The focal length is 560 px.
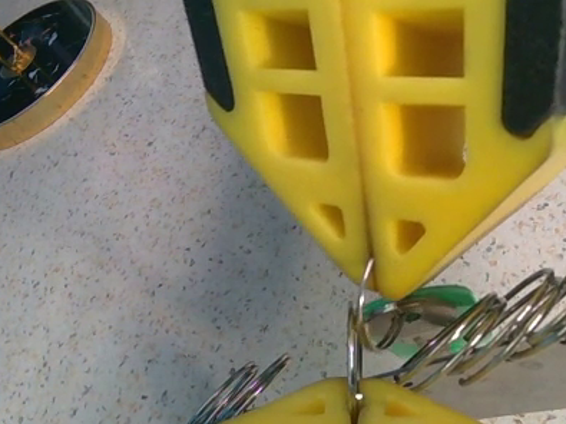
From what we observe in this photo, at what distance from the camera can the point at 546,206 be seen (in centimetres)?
22.9

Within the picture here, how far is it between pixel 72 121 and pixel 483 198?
425 mm

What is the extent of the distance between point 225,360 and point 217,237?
72mm

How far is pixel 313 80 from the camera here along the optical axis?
71mm

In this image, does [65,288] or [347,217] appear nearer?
[347,217]

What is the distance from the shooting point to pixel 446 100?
2.44 inches

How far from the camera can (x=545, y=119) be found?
56 millimetres

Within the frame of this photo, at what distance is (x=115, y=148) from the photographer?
0.398m

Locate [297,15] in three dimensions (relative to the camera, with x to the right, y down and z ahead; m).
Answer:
(0.002, -0.025, 0.070)

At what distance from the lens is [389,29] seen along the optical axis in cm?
6.4

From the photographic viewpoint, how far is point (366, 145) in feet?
0.235

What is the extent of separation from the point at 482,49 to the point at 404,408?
0.166 feet

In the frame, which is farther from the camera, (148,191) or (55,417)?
(148,191)

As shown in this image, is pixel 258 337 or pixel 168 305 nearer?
pixel 258 337

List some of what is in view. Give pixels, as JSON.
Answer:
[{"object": "green tag", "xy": [427, 300]}, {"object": "split ring", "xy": [357, 345]}]

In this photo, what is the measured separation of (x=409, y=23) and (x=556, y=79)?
19 millimetres

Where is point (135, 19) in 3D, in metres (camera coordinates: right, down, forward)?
(-0.123, -0.163, 0.486)

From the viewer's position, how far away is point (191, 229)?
0.322 m
